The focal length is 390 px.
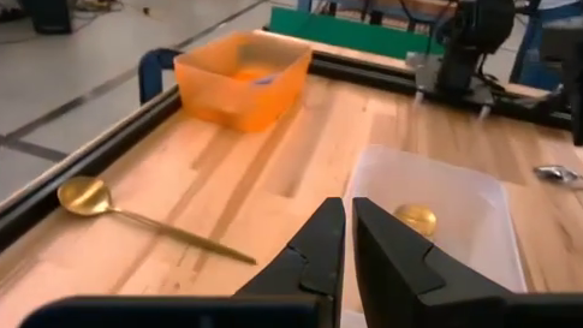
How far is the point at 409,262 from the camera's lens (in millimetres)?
67

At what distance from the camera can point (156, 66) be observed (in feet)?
1.829

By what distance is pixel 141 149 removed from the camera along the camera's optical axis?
0.425 metres

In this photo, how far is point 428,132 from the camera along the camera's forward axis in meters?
0.536

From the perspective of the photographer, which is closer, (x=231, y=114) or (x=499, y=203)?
(x=499, y=203)

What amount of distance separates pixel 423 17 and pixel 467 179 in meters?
1.394

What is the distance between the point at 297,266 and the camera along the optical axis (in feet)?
0.220

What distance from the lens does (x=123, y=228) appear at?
1.079 ft

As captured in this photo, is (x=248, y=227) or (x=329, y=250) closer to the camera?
(x=329, y=250)

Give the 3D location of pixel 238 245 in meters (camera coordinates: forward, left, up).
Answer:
(0.328, 0.043, -0.067)

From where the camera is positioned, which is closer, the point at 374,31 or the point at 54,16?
the point at 374,31

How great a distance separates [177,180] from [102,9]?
4.082 metres

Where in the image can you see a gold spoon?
(416, 218)

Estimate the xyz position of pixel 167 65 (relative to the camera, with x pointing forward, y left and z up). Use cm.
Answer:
(55.2, 17.4, 13.9)

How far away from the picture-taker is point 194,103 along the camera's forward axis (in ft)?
1.589

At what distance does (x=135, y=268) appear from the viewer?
11.71 inches

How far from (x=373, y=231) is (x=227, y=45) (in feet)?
1.797

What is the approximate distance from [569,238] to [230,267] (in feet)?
1.105
